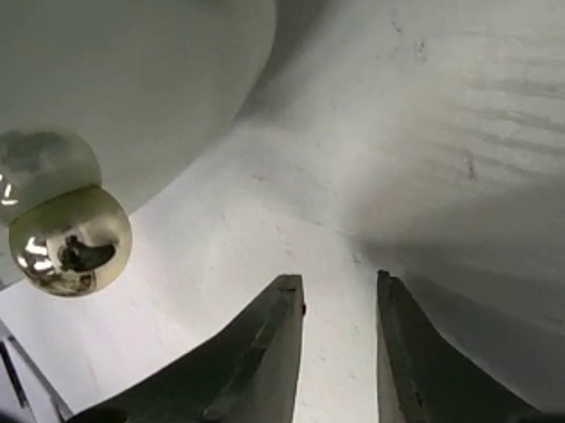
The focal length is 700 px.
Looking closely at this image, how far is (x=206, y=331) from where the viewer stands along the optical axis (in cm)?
26.4

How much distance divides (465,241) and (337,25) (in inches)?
1.89

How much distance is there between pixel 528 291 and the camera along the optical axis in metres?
0.115

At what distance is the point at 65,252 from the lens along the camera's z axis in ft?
0.457

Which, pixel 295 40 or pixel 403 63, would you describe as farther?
pixel 295 40

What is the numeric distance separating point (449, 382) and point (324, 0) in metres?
0.080

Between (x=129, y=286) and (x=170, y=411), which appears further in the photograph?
(x=129, y=286)

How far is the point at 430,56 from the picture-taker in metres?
0.116

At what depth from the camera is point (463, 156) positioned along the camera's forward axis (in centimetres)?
11.7

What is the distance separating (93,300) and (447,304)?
306 mm

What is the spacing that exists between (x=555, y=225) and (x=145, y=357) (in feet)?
0.928

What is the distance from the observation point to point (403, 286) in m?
0.134

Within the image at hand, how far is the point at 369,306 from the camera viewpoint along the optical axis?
0.161m

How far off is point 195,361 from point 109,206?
5.6 centimetres

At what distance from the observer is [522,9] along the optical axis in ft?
0.318

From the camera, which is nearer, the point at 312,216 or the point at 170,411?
the point at 170,411

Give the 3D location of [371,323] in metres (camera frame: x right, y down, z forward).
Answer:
(0.021, 0.027, 0.164)

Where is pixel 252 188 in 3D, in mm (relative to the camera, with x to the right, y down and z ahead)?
(-7, -6, 189)

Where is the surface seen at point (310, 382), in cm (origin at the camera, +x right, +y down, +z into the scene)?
(0.8, 5.0, 20.4)

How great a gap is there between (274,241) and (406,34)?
0.084 m

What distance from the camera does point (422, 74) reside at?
0.119 m

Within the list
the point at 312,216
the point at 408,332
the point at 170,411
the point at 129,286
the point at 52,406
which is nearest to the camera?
the point at 170,411

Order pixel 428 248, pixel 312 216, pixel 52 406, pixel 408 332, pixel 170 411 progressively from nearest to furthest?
pixel 170 411 → pixel 408 332 → pixel 428 248 → pixel 312 216 → pixel 52 406
